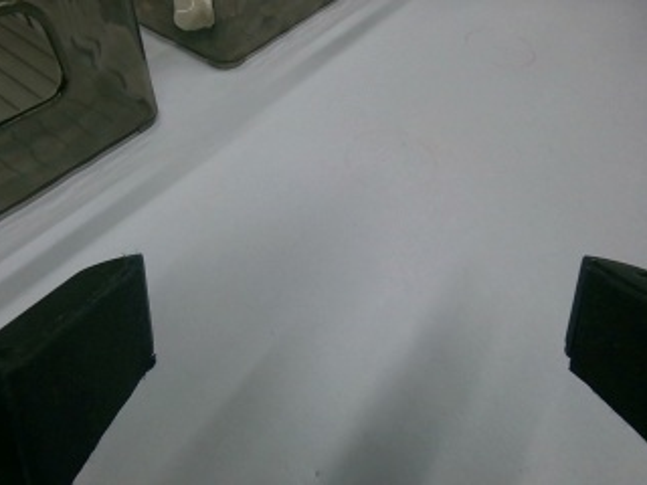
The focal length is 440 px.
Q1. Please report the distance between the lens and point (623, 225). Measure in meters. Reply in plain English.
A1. Measured from the camera, point (623, 225) is 0.179 m away.

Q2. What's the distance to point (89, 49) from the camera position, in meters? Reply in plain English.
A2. The z-distance from the camera to point (89, 49) is 0.143 m.

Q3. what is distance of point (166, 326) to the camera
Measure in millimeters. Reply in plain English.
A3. In this image, the depth of point (166, 326) is roughly 135 mm.

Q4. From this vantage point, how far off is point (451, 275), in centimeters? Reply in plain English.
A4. In camera coordinates, point (451, 275) has a depth of 15.6 cm.

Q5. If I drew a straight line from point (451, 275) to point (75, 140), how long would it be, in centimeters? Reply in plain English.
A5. The segment joining point (451, 275) and point (75, 140) has a length of 14.4 cm.

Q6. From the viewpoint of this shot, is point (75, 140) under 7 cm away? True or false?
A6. False

